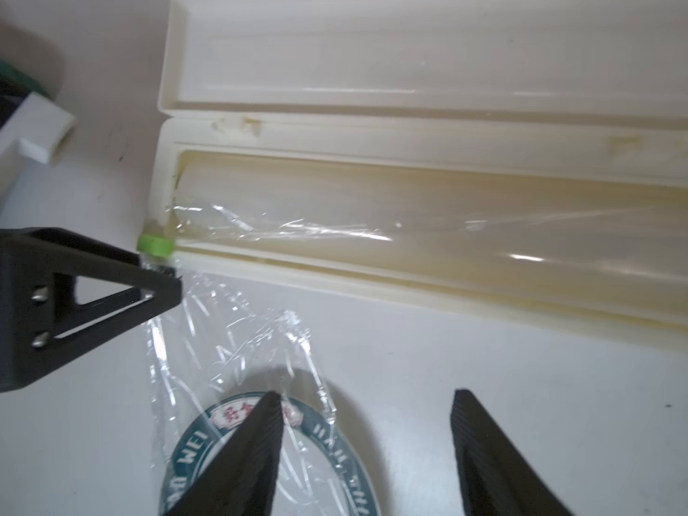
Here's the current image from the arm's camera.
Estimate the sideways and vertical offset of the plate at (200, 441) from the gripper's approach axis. Move 13 cm left and 17 cm down.
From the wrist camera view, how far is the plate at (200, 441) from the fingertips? Estimated at 24 cm.
